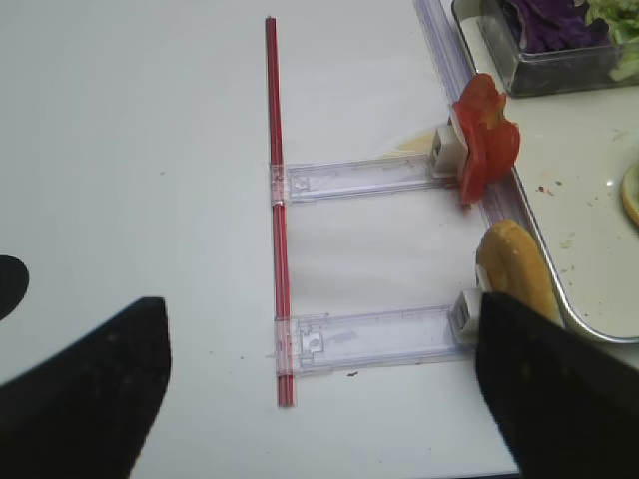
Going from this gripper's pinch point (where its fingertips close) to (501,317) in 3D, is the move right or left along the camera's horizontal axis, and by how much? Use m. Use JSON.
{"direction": "right", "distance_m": 0.038}

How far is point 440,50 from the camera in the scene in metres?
0.48

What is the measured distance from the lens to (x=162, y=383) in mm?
115

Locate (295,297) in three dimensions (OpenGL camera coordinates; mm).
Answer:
(-18, -59, -352)

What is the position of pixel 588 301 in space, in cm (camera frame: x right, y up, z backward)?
(18.2, -5.8, -33.5)

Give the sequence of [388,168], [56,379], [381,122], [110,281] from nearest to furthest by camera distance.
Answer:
[56,379] < [110,281] < [388,168] < [381,122]

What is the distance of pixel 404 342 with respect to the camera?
12.95 inches

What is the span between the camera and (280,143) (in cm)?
43.2

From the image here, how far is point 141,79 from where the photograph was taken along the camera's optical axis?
1.607 ft

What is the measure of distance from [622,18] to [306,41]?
0.990 ft

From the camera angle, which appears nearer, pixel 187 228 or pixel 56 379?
pixel 56 379

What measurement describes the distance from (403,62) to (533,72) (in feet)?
0.39

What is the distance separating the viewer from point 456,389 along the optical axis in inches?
12.23

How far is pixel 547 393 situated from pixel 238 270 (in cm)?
29.6

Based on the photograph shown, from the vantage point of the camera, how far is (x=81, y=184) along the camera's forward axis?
42.2cm

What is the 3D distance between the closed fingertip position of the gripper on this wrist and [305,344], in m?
0.22

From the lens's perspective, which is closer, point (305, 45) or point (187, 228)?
point (187, 228)

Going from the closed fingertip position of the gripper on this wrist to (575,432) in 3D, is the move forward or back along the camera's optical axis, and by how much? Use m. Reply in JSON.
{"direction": "back", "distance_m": 0.042}

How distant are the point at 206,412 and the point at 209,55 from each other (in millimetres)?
349

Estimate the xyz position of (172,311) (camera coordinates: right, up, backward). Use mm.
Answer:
(-106, -69, -352)

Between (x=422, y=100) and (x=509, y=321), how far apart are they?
376mm

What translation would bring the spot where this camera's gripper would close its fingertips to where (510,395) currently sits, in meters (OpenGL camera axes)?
(0.039, -0.009, 0.018)

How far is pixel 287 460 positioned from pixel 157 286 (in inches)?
6.05

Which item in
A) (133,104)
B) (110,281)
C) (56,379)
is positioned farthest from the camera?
(133,104)

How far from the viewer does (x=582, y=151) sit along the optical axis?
1.328ft

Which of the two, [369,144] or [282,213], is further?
[369,144]

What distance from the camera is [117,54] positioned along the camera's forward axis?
51.2cm
